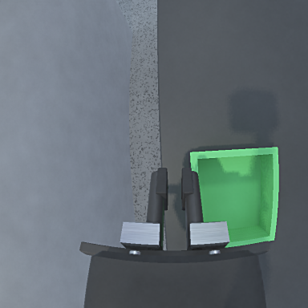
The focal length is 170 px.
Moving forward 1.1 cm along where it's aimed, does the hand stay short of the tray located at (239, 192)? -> yes
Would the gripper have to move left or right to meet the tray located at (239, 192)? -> Right, I think.
